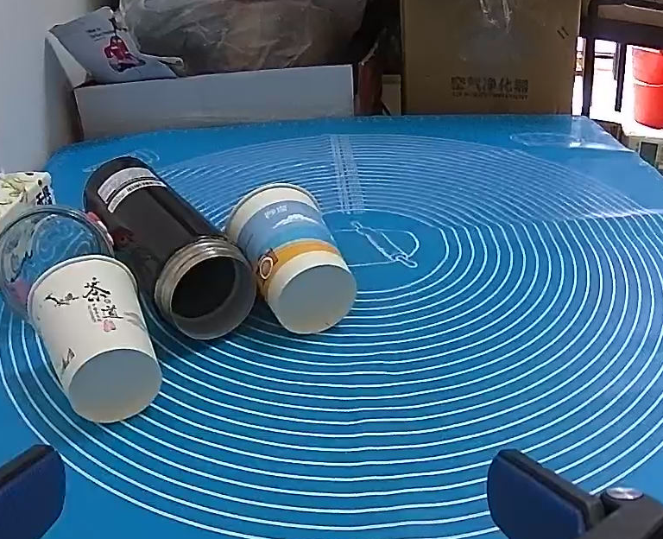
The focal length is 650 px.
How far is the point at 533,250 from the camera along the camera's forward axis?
47.5 cm

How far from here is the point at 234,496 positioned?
28.0 cm

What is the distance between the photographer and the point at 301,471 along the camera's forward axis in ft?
0.963

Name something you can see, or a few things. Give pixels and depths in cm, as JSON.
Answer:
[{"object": "blue-and-white paper cup", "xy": [293, 258], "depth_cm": 37.3}, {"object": "blue mat", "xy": [452, 340], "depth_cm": 38.1}]

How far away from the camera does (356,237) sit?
503 mm

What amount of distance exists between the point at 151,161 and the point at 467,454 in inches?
20.03

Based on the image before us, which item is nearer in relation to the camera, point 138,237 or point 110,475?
point 110,475

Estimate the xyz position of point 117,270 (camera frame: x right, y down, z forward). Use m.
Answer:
(-0.123, 0.000, 0.359)

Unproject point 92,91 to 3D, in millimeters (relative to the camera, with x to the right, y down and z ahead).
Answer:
(-304, -234, 772)

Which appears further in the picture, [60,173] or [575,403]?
[60,173]

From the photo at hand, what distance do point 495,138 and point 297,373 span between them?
1.474 ft

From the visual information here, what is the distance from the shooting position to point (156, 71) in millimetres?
746

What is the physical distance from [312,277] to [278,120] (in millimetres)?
450

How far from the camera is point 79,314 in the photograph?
318 millimetres

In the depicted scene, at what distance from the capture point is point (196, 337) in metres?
0.375

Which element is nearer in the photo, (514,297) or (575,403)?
(575,403)

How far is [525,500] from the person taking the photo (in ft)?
0.388

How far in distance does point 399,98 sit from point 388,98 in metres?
0.016
